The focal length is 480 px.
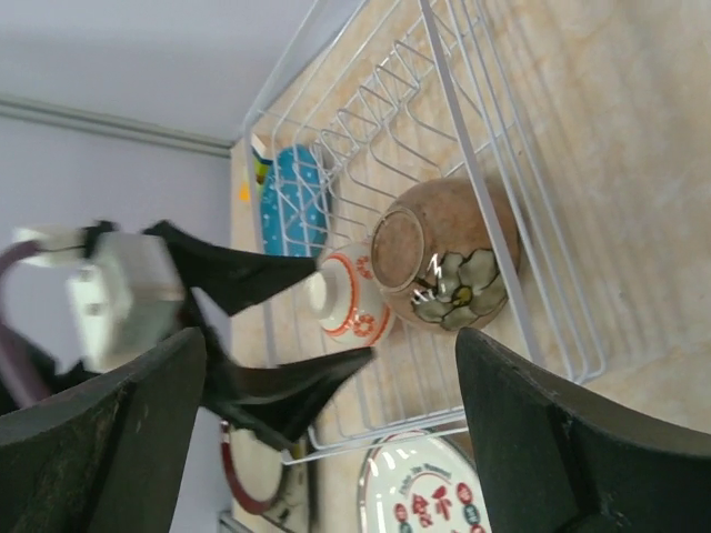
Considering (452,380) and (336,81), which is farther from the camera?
(336,81)

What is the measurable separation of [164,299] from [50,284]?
0.751 m

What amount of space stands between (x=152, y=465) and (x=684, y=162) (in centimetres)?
32.6

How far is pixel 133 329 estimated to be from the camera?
0.653 ft

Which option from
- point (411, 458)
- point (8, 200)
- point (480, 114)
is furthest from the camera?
point (8, 200)

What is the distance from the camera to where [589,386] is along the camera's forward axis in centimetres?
33.0

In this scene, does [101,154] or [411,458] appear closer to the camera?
[411,458]

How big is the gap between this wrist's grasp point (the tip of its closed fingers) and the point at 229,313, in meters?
0.213

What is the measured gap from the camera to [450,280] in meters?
0.339

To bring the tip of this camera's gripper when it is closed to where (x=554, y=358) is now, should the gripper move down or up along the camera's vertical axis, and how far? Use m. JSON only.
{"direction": "down", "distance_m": 0.046}

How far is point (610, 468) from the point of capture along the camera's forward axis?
65 mm

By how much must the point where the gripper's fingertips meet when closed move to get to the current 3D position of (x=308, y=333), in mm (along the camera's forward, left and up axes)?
(510, 57, -71)

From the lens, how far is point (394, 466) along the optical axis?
1.596ft

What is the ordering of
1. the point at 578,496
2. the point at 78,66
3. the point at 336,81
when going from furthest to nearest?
the point at 78,66 → the point at 336,81 → the point at 578,496

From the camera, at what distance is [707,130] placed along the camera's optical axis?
28.3 cm

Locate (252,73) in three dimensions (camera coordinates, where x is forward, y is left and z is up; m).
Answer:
(0.771, 0.166, 0.311)

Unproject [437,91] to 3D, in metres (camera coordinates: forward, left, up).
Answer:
(0.478, -0.081, 0.173)

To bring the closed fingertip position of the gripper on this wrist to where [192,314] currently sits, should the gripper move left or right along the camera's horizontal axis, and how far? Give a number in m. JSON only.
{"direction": "left", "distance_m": 0.079}

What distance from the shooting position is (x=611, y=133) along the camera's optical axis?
33.0 centimetres

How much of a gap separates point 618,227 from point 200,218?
822 millimetres

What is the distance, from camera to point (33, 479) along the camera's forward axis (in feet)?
0.203

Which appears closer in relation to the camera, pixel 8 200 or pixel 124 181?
pixel 8 200

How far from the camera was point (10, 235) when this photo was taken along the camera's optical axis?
784mm

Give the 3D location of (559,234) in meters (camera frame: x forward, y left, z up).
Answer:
(0.357, -0.150, 0.023)

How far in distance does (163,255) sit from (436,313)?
8.15 inches

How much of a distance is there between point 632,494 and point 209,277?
27.9 centimetres

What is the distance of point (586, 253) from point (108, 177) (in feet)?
2.777
